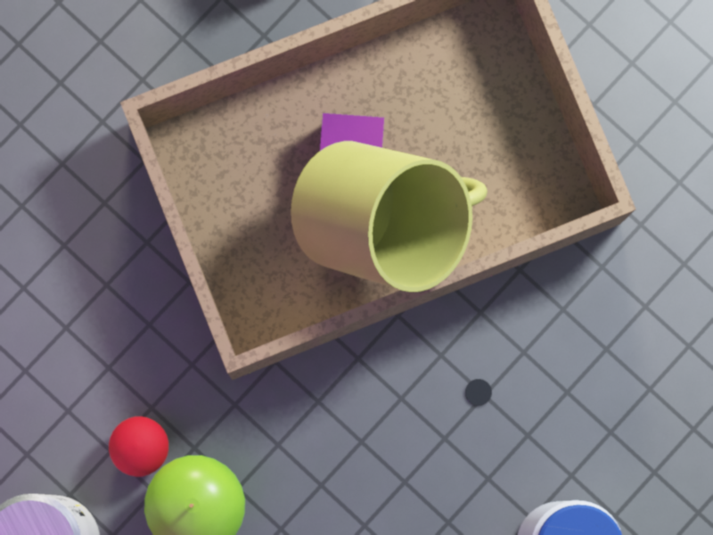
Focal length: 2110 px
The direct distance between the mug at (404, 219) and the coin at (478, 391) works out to 14 cm.
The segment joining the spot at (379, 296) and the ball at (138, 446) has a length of 20 cm.
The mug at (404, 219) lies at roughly 146 cm from the camera.
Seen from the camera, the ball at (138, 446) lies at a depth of 145 cm.
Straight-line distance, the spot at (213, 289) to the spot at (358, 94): 18 cm.
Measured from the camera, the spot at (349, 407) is 150 cm away.
